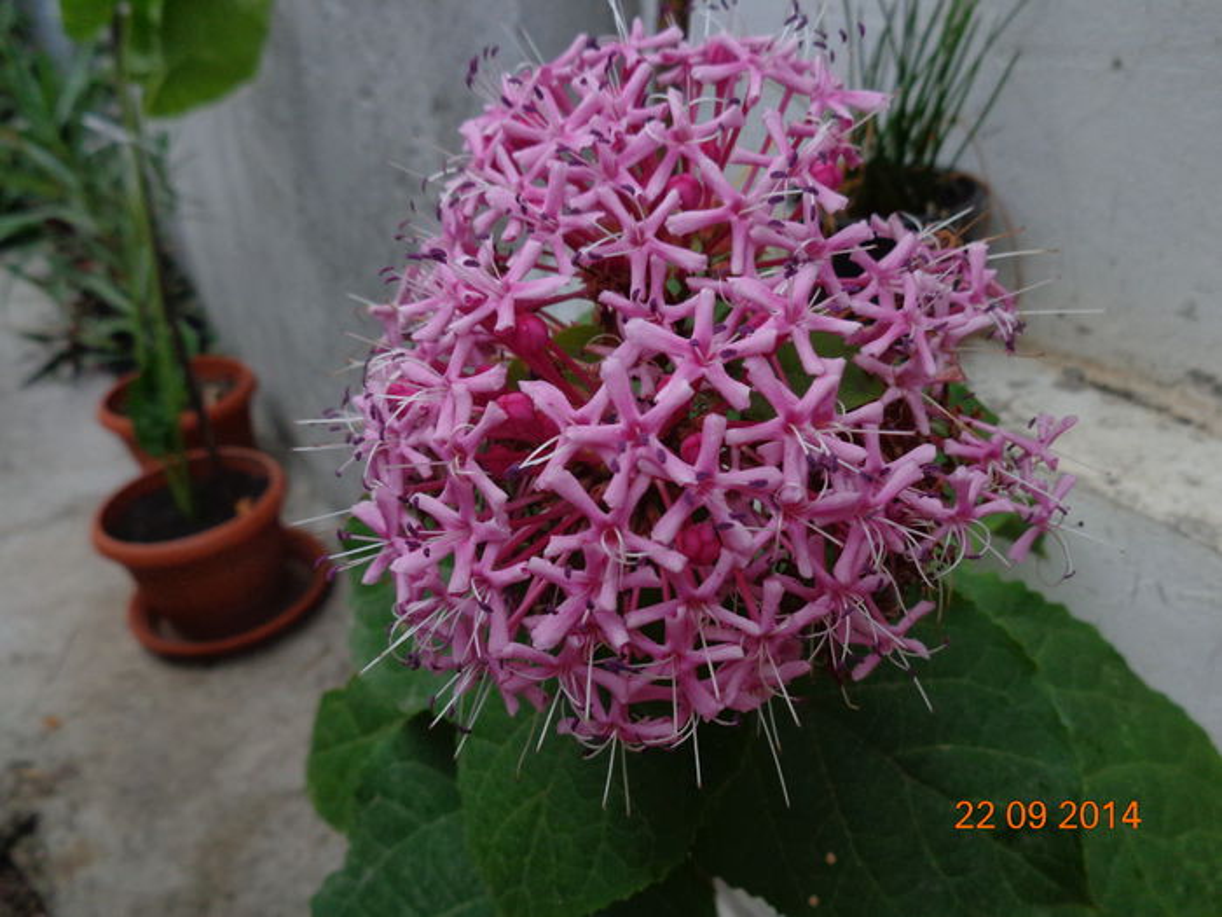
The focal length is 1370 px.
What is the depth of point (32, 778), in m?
1.201
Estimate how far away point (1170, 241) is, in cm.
81.0
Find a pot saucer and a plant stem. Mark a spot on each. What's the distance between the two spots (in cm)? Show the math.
Pot saucer: at (271, 627), depth ≈ 136.1 cm
Plant stem: at (159, 297), depth ≈ 123.3 cm
Difference across the image ≈ 31.9 cm
Depth difference = 136.1 − 123.3 = 12.8 cm
Distance = √(difference across the image² + depth difference²) = √(31.9² + 12.8²) = 34.4 cm
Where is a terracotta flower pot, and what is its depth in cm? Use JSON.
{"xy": [206, 558], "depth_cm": 127.3}
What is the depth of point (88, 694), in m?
1.303
